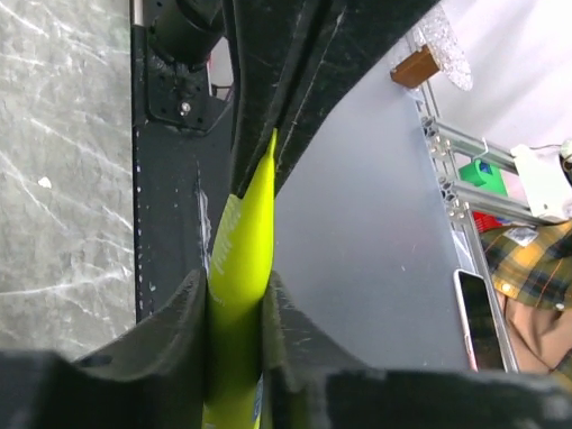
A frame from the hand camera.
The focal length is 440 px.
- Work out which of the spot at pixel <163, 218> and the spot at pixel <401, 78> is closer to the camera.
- The spot at pixel <163, 218>.
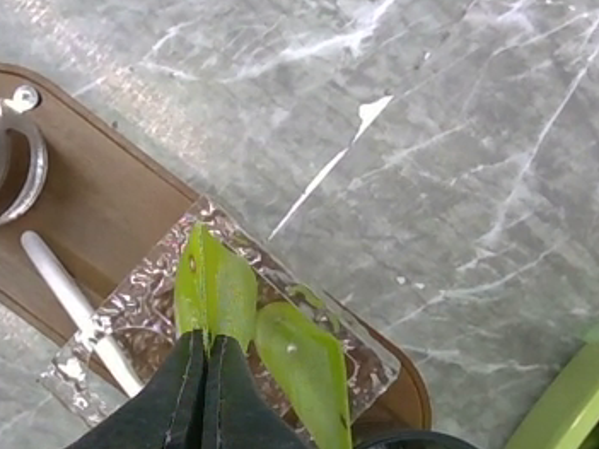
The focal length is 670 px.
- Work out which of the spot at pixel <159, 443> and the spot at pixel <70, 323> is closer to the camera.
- The spot at pixel <159, 443>.
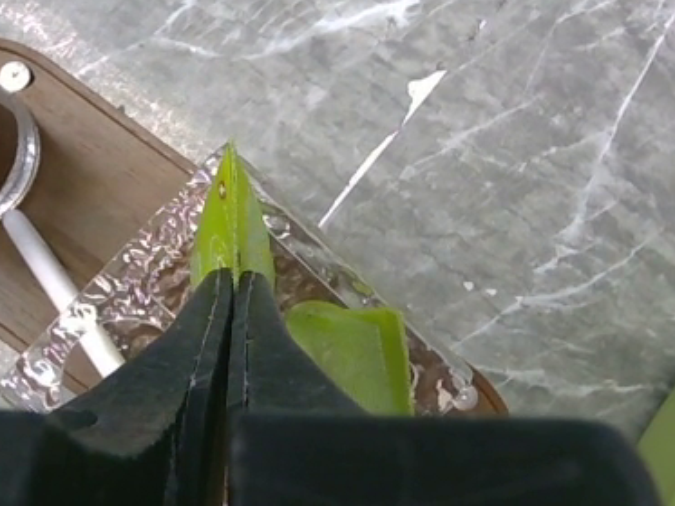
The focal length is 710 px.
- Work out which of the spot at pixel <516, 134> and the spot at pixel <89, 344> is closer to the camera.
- The spot at pixel <89, 344>.
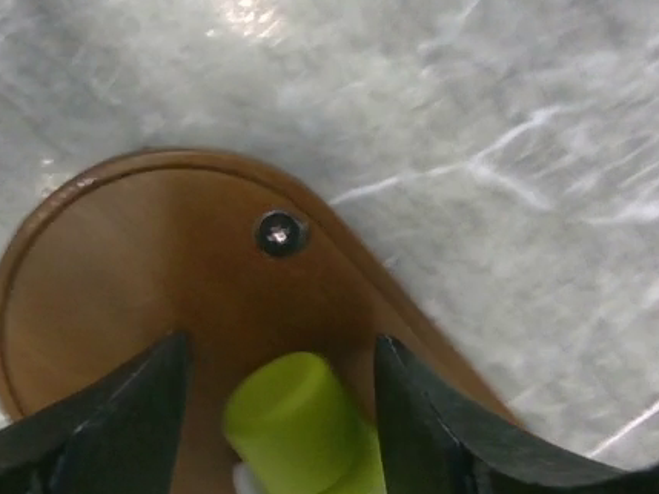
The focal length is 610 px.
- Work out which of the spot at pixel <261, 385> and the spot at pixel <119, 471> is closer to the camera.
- The spot at pixel <119, 471>.
